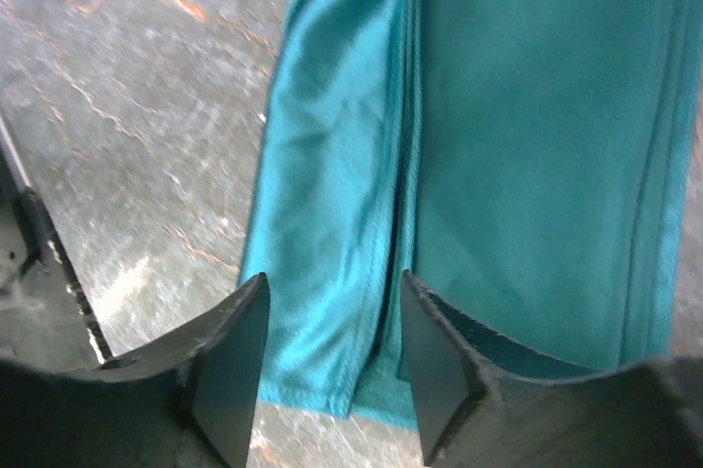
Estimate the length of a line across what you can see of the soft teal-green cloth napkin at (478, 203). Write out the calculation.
Physical span ≈ 17.4 cm
Endpoints: (257, 176), (679, 228)
Apparent span = √((679 − 257)² + (228 − 176)²) = 425 px
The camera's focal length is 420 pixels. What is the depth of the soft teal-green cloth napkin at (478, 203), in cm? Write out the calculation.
Distance = focal length × physical span / apparent span = 420 × 17.4 / 425 = 17.2 cm
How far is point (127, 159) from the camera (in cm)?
25.9
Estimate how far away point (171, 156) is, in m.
0.245
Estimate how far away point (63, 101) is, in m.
0.287
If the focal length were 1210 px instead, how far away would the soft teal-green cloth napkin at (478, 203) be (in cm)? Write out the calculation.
Distance = focal length × physical span / apparent span = 1210 × 17.4 / 425 = 49.5 cm
